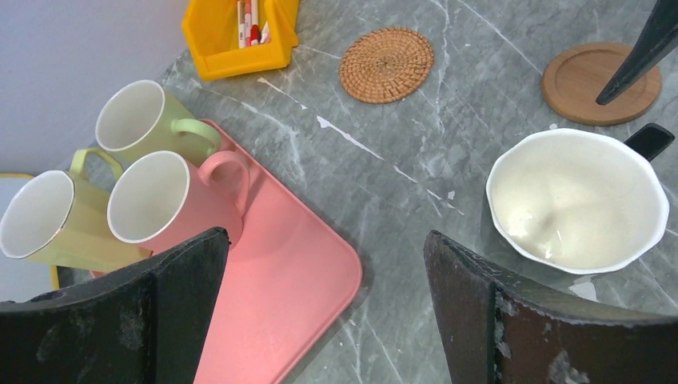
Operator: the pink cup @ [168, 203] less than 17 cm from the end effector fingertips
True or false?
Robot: False
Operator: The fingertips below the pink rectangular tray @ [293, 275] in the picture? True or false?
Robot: False
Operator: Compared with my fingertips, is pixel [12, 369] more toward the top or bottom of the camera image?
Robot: Bottom
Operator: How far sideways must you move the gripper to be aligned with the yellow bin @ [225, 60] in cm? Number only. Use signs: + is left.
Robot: 13.5
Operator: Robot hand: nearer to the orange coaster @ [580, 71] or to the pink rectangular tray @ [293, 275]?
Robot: pink rectangular tray
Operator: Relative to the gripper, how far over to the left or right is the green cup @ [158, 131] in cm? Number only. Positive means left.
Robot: 16.3
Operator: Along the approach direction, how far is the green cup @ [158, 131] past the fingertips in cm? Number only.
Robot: 16.5
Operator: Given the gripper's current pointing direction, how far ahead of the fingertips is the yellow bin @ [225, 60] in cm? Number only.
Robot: 31.0
